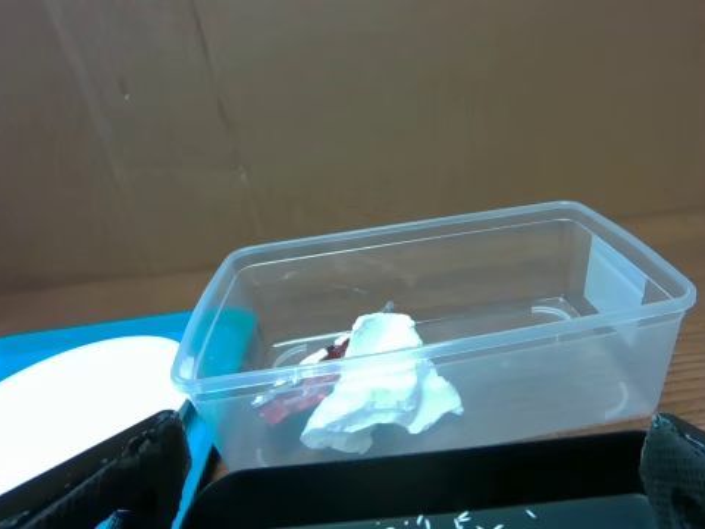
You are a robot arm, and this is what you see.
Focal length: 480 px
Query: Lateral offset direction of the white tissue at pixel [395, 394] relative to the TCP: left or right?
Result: Left.
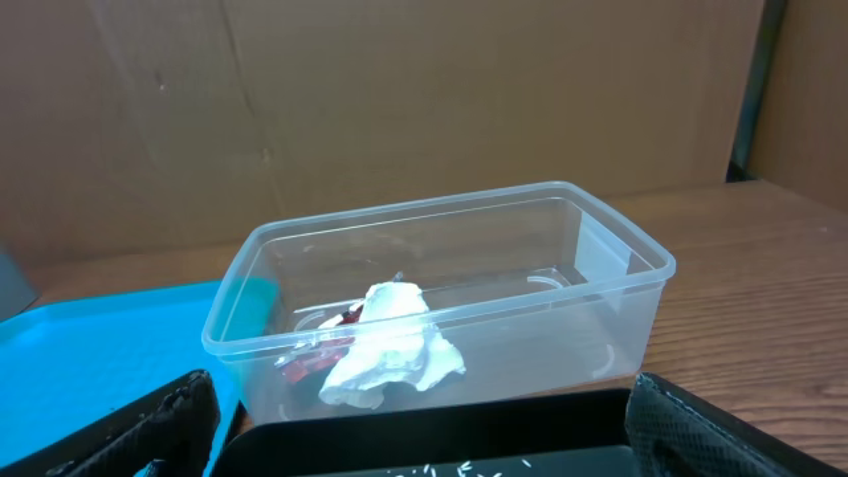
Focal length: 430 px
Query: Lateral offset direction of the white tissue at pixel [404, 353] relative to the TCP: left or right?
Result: Left.
